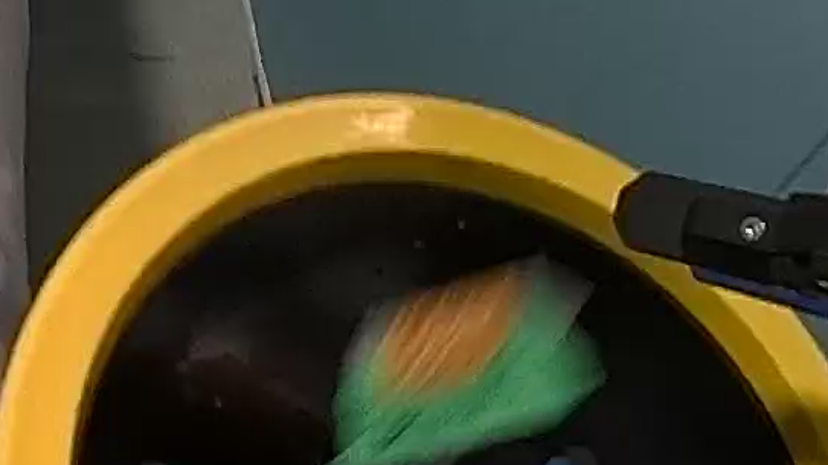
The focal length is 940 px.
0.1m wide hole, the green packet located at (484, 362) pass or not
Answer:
yes
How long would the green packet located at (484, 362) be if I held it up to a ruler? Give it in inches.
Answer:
4in
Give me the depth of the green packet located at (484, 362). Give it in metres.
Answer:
0.31m
